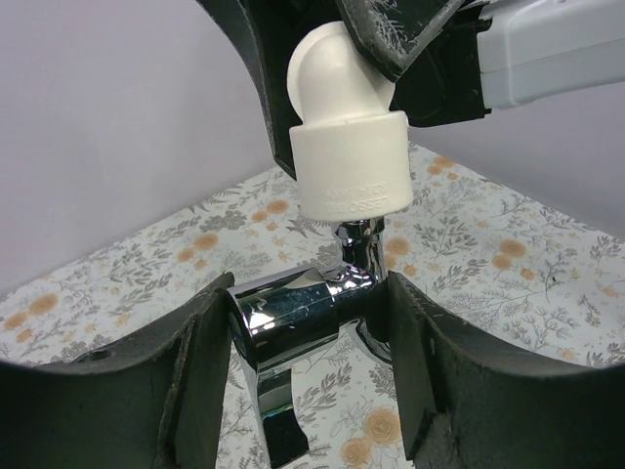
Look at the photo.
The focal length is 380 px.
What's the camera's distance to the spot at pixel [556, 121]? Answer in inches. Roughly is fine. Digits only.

26

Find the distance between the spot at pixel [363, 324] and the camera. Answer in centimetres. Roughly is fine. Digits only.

13

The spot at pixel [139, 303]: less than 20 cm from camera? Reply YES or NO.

NO.

